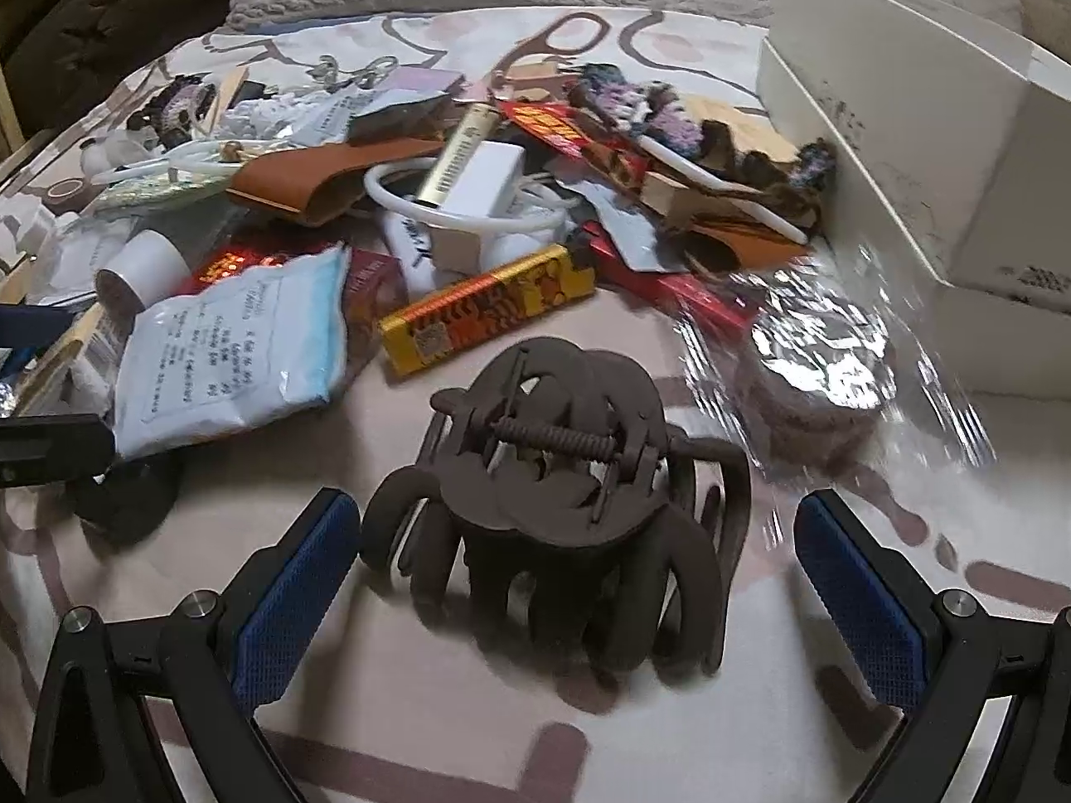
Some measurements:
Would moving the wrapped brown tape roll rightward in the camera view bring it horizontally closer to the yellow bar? No
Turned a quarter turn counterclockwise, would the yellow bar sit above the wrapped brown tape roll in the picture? No
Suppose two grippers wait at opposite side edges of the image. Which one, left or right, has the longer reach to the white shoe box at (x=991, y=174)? Left
